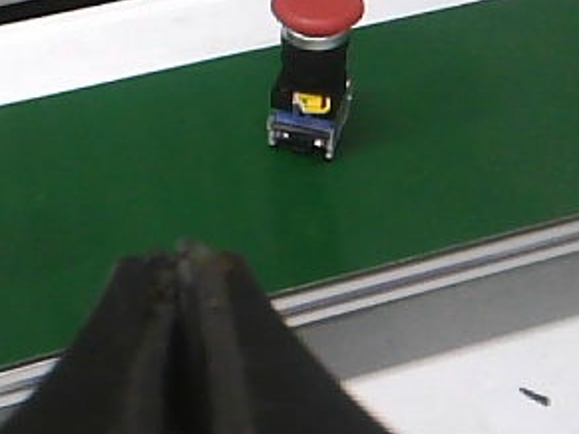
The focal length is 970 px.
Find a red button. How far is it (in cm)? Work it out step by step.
Location: (313, 4)
Endpoints: (273, 6), (363, 6)
Apparent size = 363 - 273 = 90 px
Real size ≈ 3.6 cm
Distance = focal length · real size / apparent size = 970 · 3.6 / 90 = 38.8 cm
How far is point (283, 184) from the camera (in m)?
0.425
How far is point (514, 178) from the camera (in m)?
0.420
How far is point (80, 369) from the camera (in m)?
0.089
